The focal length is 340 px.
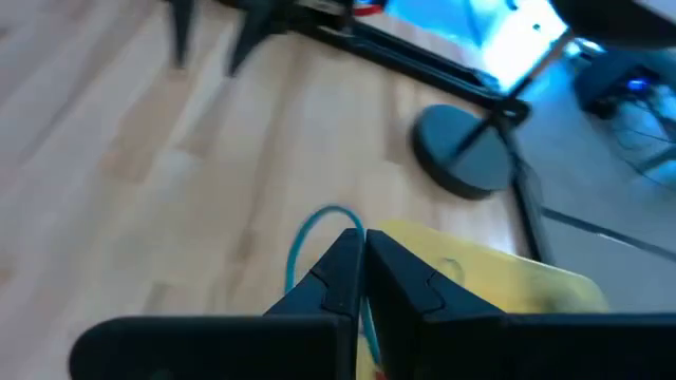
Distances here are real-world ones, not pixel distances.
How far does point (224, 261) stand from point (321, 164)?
0.516ft

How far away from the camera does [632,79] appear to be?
9.029 feet

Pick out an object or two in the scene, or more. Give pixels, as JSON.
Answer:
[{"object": "teal band", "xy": [316, 228]}]

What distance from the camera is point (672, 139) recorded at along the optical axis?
286.5 centimetres

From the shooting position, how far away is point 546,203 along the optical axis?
1983 millimetres

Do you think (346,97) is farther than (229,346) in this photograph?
Yes

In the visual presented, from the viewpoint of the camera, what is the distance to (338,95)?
1.569 ft

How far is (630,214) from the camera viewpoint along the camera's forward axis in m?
2.260

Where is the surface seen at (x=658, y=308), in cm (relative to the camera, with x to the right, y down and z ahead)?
(170.8, 63.8, 180.6)

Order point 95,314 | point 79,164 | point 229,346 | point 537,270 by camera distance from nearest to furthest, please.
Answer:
point 229,346 < point 95,314 < point 79,164 < point 537,270

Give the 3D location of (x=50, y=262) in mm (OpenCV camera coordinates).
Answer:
(-210, 54, 251)

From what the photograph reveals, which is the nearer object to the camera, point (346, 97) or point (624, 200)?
point (346, 97)

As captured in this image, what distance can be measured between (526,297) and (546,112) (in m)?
2.784

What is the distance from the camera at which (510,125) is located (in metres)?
0.577

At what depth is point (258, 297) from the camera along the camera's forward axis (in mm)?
292

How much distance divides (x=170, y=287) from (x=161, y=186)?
0.312ft

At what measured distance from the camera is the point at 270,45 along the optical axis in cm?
48.4

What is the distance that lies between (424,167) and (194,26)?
35.3cm
